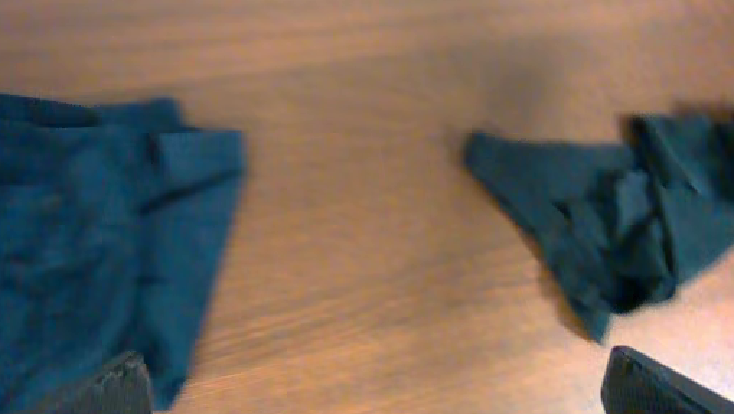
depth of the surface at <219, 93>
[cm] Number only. 46.1
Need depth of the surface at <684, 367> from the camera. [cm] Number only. 41.9
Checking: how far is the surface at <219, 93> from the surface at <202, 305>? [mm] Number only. 207
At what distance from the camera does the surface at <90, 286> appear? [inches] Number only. 13.5
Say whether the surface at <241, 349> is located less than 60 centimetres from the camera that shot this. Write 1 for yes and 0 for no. 1
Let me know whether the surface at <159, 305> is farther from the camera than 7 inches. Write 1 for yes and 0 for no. 1
